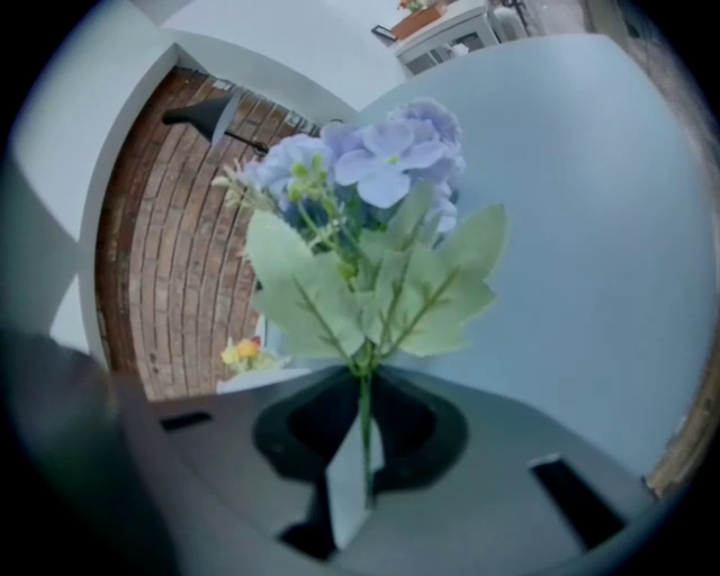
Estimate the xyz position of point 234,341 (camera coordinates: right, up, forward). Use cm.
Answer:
(-53.1, -24.4, 57.3)

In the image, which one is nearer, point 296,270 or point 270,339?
point 296,270

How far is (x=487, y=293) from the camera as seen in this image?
0.09m

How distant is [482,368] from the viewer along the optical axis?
88 mm

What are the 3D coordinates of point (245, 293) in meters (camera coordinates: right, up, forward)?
(-0.445, -0.041, 0.560)

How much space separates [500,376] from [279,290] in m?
0.14

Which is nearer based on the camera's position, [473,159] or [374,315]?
[374,315]

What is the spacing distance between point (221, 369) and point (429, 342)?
878mm

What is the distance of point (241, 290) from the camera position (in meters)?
0.55

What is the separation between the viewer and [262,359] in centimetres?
24.9

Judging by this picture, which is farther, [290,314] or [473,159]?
[473,159]

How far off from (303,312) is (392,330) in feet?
0.17

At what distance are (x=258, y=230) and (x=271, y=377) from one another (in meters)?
0.18

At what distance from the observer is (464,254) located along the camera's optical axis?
3.23 inches

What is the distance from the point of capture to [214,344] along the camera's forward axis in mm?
524

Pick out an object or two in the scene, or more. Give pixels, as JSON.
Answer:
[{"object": "stem", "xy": [366, 433]}, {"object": "blooms", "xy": [377, 169]}]

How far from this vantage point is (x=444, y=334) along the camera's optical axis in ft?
0.31

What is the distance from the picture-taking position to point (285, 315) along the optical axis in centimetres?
9.5
